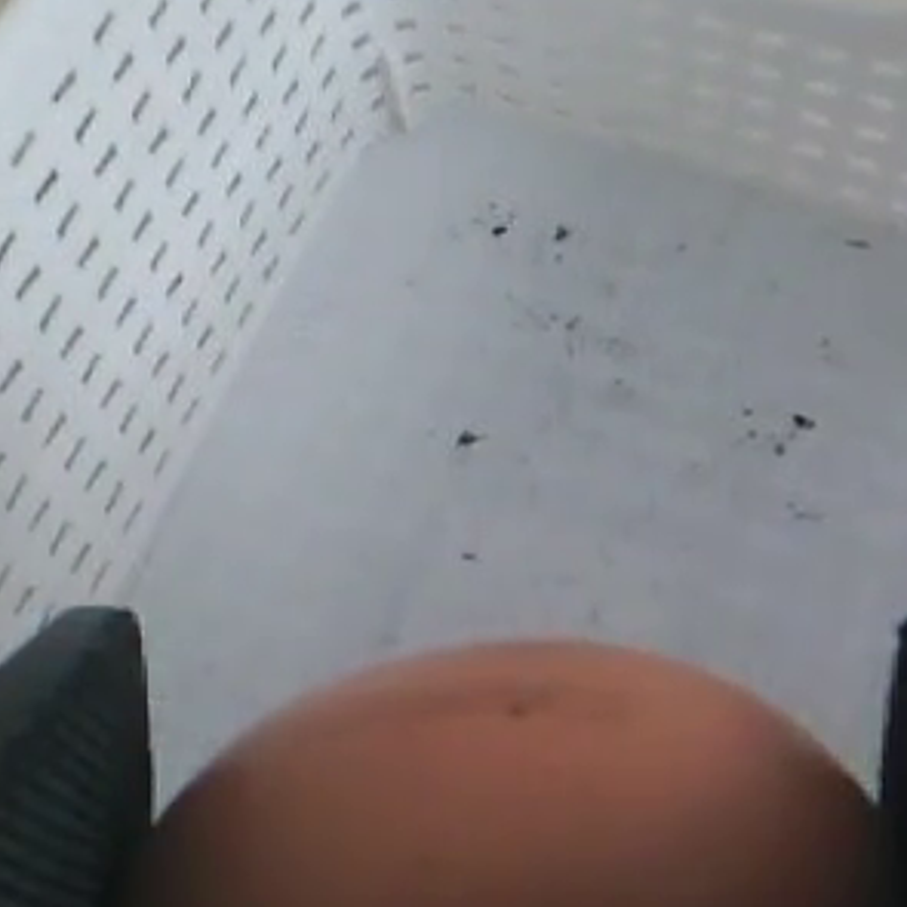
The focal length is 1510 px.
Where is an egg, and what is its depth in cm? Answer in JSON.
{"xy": [521, 868], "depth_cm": 9.3}
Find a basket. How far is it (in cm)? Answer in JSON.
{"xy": [450, 222], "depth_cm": 26.4}
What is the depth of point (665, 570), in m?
0.227
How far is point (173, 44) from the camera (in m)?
0.203
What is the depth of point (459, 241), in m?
0.262
